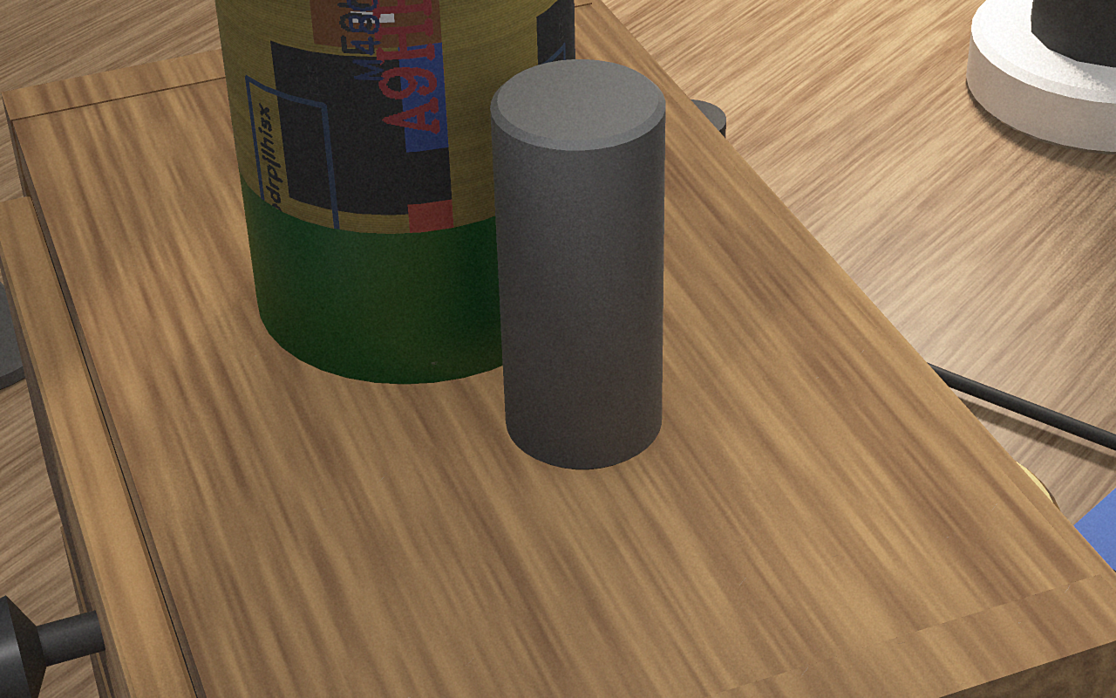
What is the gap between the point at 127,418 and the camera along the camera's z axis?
0.43 meters

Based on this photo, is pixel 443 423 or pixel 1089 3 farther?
pixel 1089 3

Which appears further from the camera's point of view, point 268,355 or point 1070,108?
point 1070,108

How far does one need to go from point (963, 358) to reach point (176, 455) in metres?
0.50

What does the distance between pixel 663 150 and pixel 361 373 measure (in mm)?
96

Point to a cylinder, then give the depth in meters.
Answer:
[581, 259], 0.382 meters

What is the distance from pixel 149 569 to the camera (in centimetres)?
42.1

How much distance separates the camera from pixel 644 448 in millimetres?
418

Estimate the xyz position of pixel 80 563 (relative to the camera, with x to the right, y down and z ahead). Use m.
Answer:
(-0.119, 0.053, 0.497)

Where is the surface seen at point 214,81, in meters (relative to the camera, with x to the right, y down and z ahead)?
(-0.095, -0.074, 0.551)

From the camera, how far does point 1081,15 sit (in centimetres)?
97.7

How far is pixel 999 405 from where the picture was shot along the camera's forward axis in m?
0.82

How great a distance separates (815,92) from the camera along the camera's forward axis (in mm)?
1042

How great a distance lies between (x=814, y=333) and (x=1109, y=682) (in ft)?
0.36

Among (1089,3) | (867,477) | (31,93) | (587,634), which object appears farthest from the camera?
(1089,3)

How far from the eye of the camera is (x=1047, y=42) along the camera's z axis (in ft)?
3.28

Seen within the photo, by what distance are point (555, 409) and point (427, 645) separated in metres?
0.06

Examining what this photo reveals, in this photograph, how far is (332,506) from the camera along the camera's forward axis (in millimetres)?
408
